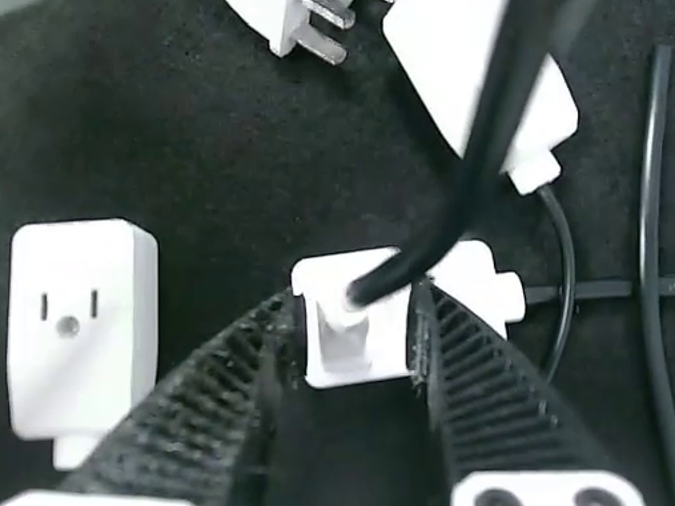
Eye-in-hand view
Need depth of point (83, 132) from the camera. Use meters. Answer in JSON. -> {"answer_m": 0.169}
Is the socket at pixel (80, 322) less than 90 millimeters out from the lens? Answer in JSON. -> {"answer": false}
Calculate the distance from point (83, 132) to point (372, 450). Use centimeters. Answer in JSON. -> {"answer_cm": 11.6}
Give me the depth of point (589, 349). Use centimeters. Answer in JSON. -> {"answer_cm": 15.8}
